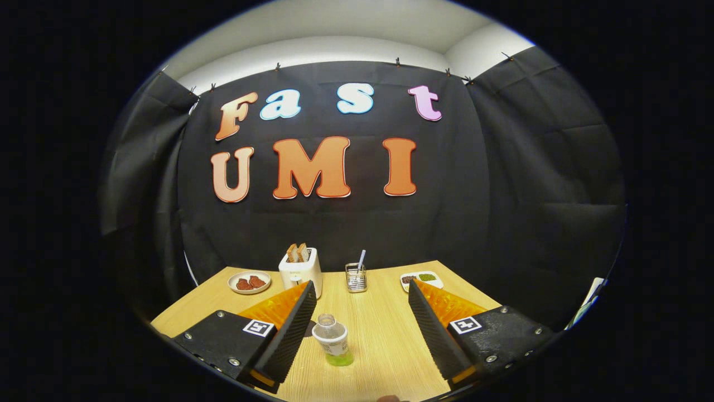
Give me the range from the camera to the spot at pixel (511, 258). 674 millimeters
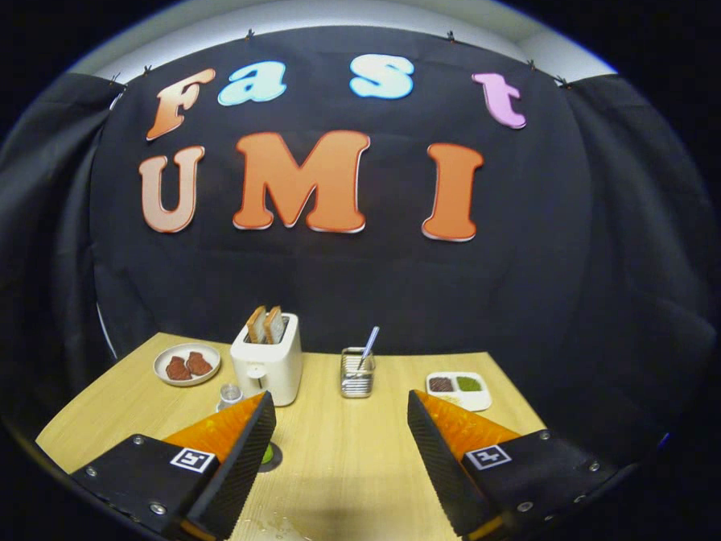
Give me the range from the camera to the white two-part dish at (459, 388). 519 millimeters
